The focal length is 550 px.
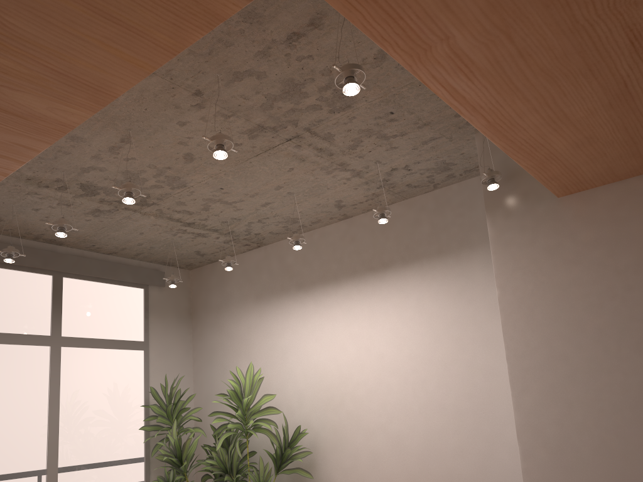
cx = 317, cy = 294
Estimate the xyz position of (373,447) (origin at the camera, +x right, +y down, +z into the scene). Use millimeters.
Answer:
(490, 1325, 4817)

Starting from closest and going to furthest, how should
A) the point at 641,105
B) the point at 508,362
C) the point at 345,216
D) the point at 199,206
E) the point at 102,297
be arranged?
the point at 641,105, the point at 508,362, the point at 199,206, the point at 345,216, the point at 102,297

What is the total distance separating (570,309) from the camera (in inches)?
128

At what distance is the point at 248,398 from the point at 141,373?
5.38 feet

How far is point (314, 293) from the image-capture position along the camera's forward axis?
5.45 meters

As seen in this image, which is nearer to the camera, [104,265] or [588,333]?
[588,333]

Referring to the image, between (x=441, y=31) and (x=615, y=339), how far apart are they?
2.12 m

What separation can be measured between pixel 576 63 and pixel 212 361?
503 centimetres

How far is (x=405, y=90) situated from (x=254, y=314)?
330 cm

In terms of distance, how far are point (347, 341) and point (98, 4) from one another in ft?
13.2

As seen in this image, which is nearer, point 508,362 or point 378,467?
point 508,362

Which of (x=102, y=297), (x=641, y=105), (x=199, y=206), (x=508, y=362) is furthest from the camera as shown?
(x=102, y=297)

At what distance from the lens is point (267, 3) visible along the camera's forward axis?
2.45 metres

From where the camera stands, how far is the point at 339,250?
5315mm

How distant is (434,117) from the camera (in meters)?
3.53

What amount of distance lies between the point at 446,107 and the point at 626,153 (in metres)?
1.08

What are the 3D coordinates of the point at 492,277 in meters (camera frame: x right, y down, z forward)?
(1.37, -0.14, 4.32)

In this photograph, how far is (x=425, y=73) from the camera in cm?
201

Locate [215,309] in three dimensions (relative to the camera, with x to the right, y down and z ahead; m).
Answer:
(-1.17, 0.17, 6.35)

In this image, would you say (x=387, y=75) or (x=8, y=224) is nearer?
(x=387, y=75)

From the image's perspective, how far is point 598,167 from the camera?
2.97m

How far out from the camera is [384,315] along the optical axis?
491cm

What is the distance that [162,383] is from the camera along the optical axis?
20.1ft
